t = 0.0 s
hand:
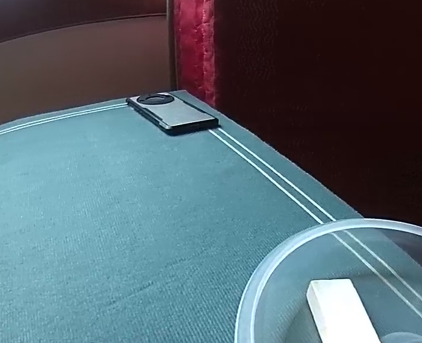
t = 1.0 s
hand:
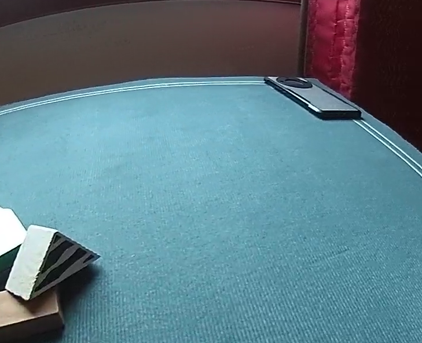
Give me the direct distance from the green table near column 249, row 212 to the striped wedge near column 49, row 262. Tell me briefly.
That's roughly 15.0 centimetres.

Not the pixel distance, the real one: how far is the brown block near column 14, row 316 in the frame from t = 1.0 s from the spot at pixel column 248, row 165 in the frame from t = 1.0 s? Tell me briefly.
It's about 23.4 centimetres.

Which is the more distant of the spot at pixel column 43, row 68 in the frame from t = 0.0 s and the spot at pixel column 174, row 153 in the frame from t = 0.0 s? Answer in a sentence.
The spot at pixel column 43, row 68 in the frame from t = 0.0 s sits farther back.

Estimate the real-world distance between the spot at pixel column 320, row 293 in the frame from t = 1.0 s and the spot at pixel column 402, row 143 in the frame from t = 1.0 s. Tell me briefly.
Estimated: 29.6 centimetres.

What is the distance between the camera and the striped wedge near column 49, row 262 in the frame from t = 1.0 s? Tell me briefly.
Looks like 17.9 centimetres.

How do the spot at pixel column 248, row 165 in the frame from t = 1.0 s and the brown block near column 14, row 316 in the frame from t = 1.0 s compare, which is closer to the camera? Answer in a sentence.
I'd say the brown block near column 14, row 316 in the frame from t = 1.0 s.

